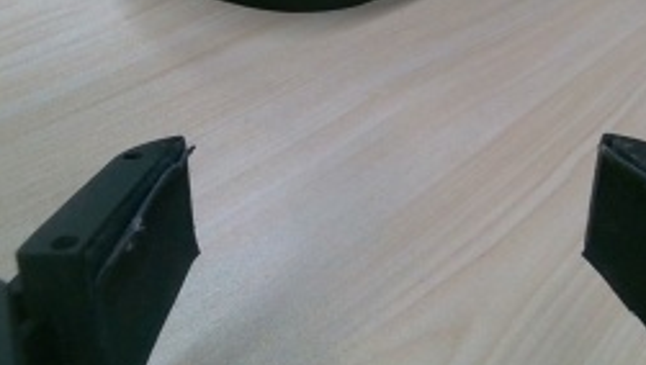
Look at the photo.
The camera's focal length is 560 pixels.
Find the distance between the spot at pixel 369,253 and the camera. 170 millimetres
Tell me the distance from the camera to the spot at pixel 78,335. 68 millimetres
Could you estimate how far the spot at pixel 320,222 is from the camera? 171 millimetres
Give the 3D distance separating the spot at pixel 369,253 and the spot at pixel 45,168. 96 millimetres
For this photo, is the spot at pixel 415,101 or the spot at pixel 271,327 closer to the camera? the spot at pixel 271,327
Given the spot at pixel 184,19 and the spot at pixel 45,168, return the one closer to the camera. the spot at pixel 45,168
